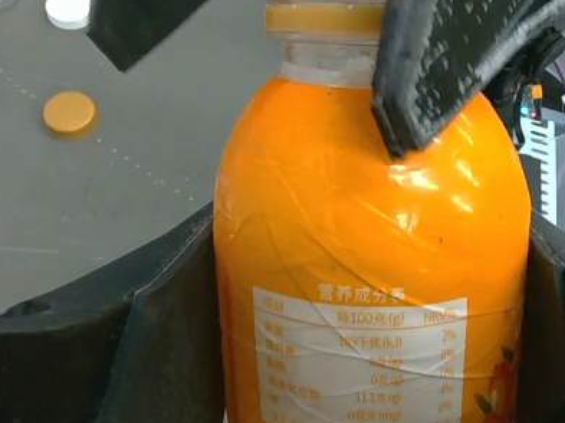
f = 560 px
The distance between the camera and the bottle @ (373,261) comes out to 8.5cm.
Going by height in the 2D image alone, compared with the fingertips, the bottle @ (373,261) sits lower.
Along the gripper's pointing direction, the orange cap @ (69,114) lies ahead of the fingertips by 21.7cm.
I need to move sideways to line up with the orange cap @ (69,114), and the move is 24.2cm to the left.
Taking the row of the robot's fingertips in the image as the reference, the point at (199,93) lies above it.
